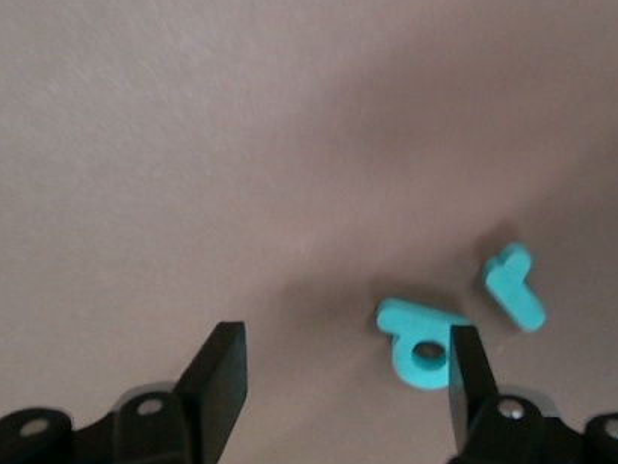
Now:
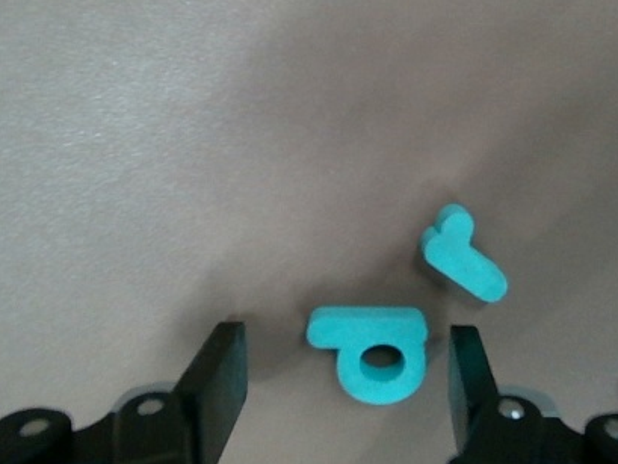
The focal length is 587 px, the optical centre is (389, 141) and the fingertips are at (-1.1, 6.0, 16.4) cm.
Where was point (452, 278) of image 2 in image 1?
[501, 303]
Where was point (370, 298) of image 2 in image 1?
[432, 301]
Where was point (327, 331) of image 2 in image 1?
[393, 320]
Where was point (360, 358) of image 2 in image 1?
[414, 347]
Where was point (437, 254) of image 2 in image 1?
[495, 282]
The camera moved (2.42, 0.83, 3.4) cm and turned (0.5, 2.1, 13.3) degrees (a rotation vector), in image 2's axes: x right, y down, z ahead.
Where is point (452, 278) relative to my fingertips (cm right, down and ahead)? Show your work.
In image 1: (501, 303)
Lens distortion: small
With the camera's turn undone = (501, 303) rotated by (-0.5, -2.1, -13.3) degrees = (514, 280)
Parallax in x = 514 - 452 = 62 px
Pixels from centre = 514 - 389 = 125 px
Depth = (focal length × move right - pixels from centre × move ahead) / parallax = (587 × 2.42 - 125 × 3.4) / 62 = (1420.54 - 425) / 62 = 995.54 / 62 = 16.1 cm
Right of the camera = (x - centre x) × depth / focal length = (452 - 389) × 16.1 / 587 = 1.7 cm
Down from the camera = (y - centre y) × depth / focal length = (278 - 141) × 16.1 / 587 = 3.8 cm
From the fingertips = (right, down, depth) - fingertips = (1.7, 3.8, 16.1) - (-1.1, 6.0, 16.4) = (2.8, -2.2, -0.3) cm
Would the fingertips close on that exact spot? no
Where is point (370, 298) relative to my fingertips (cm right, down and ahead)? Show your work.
In image 1: (432, 301)
Lens distortion: small
With the camera's turn undone = (432, 301) rotated by (-0.5, -2.1, -13.3) degrees = (447, 294)
Parallax in x = 447 - 370 = 77 px
Pixels from centre = 447 - 389 = 58 px
Depth = (focal length × move right - pixels from centre × move ahead) / parallax = (587 × 2.42 - 58 × 3.4) / 77 = (1420.54 - 197.2) / 77 = 1223.34 / 77 = 15.9 cm
Right of the camera = (x - centre x) × depth / focal length = (370 - 389) × 15.9 / 587 = -0.5 cm
Down from the camera = (y - centre y) × depth / focal length = (298 - 141) × 15.9 / 587 = 4.3 cm
From the fingertips = (right, down, depth) - fingertips = (-0.5, 4.3, 15.9) - (-1.1, 6.0, 16.4) = (0.6, -1.7, -0.5) cm
Would the fingertips close on that exact spot? maybe
